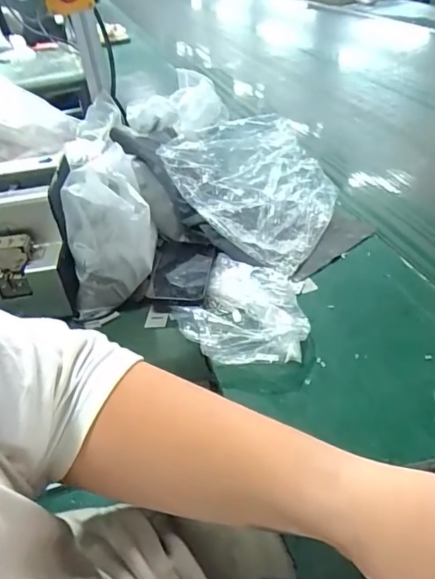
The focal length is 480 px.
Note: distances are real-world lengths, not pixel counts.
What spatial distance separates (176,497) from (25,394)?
0.119 metres

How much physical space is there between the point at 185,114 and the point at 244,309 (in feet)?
2.028

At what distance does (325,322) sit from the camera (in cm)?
56.1

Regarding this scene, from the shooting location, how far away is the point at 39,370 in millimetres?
325

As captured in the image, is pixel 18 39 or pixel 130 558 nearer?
pixel 130 558

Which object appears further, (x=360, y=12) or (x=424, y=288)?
(x=360, y=12)

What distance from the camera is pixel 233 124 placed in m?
0.748

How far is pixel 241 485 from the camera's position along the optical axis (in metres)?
0.293

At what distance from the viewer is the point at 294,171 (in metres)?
0.746

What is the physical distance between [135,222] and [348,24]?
2118 mm

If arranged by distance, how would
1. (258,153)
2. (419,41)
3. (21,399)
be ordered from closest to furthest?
(21,399) < (258,153) < (419,41)

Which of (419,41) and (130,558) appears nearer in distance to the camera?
(130,558)

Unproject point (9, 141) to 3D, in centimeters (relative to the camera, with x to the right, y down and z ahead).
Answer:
(-33.1, -23.5, 74.2)

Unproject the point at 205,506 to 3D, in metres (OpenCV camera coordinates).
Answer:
(-0.008, 0.138, 0.308)

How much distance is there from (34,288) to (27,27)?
2.060 meters

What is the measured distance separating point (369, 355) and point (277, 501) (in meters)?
0.270

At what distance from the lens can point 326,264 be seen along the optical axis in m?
0.649

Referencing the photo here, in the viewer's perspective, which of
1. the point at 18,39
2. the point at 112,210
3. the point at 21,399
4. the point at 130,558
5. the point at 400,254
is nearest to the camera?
the point at 21,399

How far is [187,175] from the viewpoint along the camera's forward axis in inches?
29.25

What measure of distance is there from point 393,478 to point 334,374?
0.232 metres

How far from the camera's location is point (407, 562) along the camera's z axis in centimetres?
24.6

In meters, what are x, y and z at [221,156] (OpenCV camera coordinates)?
(0.006, -0.208, 0.740)

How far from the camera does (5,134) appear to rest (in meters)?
0.732
